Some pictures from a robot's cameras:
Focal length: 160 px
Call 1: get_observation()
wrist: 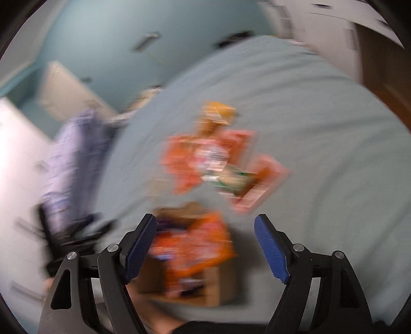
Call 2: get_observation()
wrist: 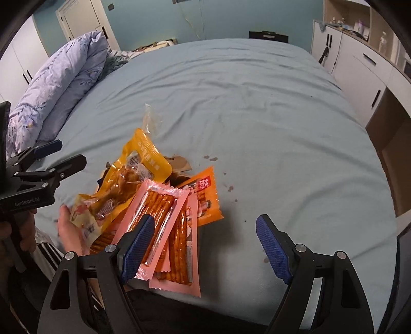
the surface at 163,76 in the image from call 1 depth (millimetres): 1785
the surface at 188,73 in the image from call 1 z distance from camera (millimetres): 830
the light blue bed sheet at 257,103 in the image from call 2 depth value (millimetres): 299
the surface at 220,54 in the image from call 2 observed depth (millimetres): 462
